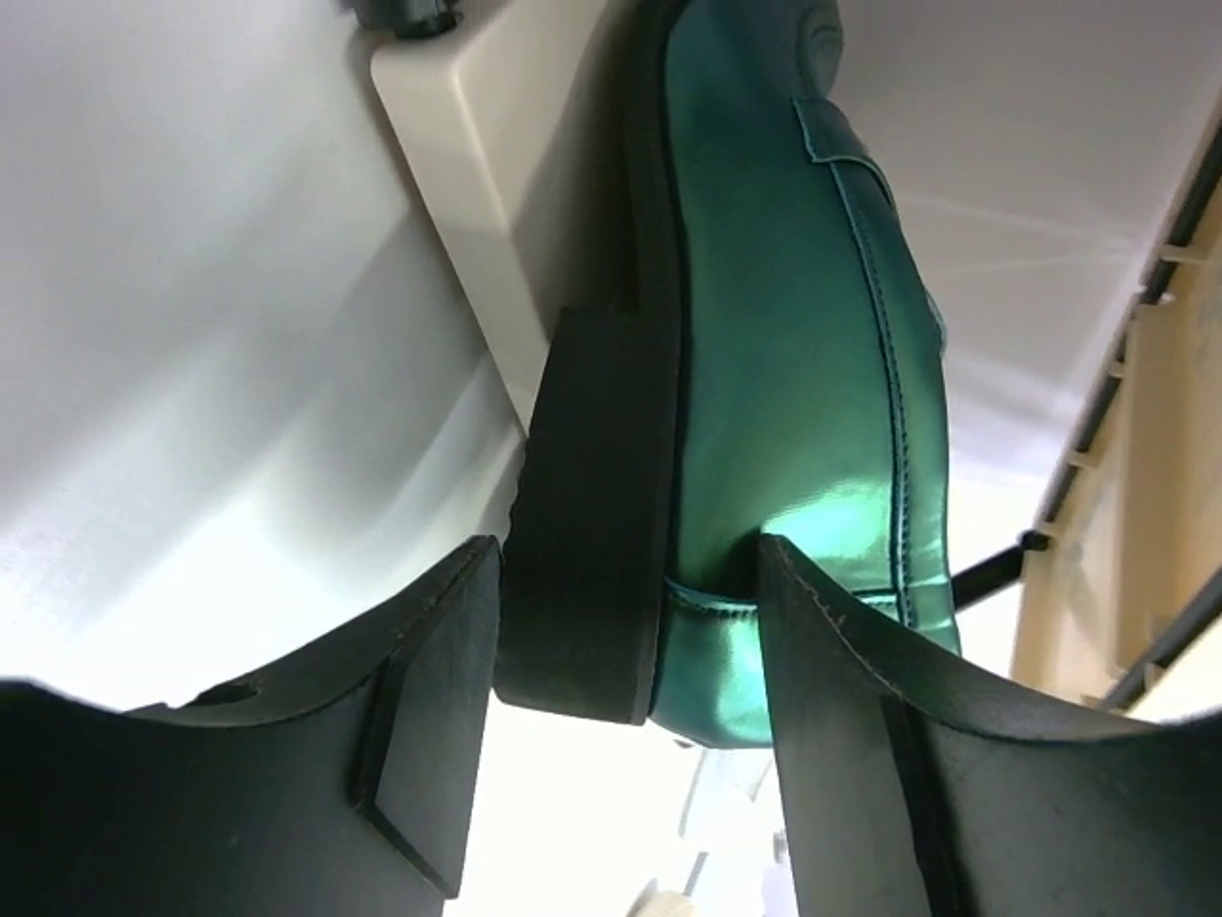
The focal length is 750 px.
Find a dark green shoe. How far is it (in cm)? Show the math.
Position in the image: (766, 396)
Opposite edges: (547, 373), (940, 373)
Apparent size = 940 - 547 = 393 px
Real size ≈ 8.4 cm
Distance = focal length × real size / apparent size = 750 × 8.4 / 393 = 16.0 cm
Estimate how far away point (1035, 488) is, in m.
0.569
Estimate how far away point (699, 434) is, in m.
0.152
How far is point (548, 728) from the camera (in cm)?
35.1
